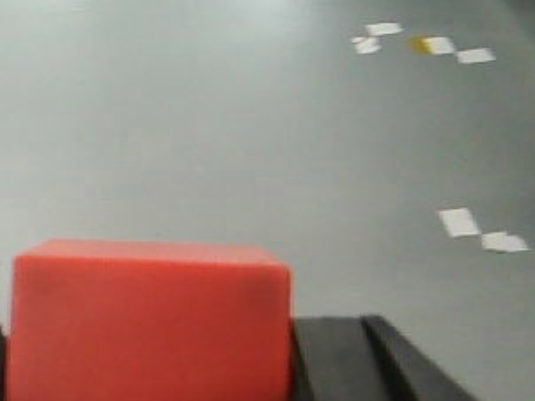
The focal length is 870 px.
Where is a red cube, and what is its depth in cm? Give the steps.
Pixel: (151, 346)
Endpoints: (6, 387), (285, 398)
Size in pixels = sqrt((285 - 6)**2 + (398 - 387)**2) = 279 px
Actual size ~ 3.5 cm
Depth = focal length * actual size / size in pixels = 870 * 3.5 / 279 = 10.9 cm
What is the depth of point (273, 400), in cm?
11.1
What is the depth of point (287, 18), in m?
2.153
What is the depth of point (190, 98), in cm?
192.0
